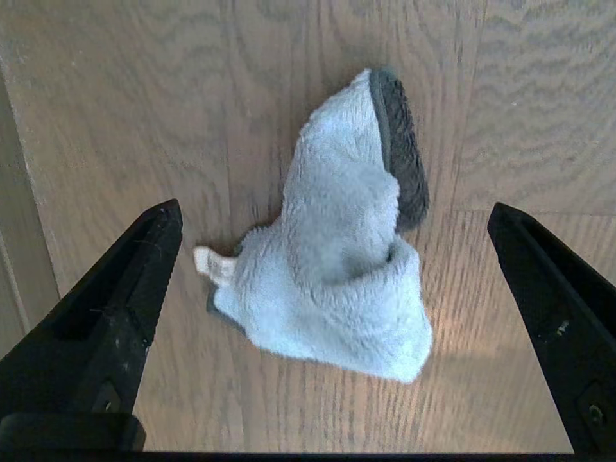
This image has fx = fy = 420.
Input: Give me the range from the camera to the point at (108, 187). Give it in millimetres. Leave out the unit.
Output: 251
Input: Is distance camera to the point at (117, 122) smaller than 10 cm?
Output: no
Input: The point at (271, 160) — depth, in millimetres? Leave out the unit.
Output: 239
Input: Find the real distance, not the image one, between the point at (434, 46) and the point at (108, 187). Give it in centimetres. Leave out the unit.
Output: 20.0
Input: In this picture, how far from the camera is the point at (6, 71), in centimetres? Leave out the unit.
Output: 22.4
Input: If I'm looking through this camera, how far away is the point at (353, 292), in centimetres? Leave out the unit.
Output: 15.4
